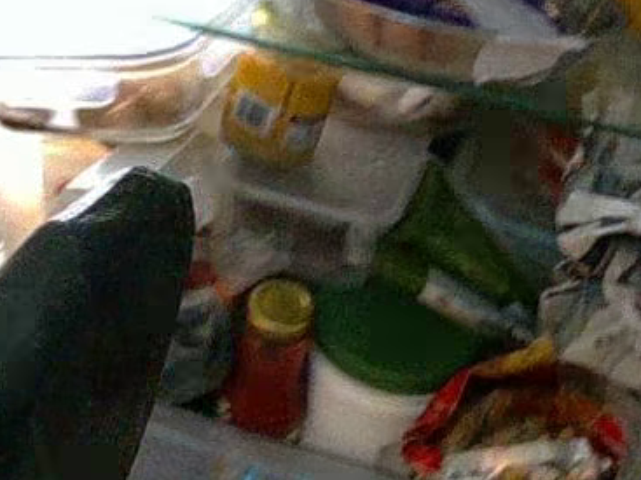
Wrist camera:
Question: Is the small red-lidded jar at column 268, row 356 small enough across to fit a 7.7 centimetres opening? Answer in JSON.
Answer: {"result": true}

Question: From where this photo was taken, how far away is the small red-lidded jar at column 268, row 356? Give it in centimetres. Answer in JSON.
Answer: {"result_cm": 39.6}

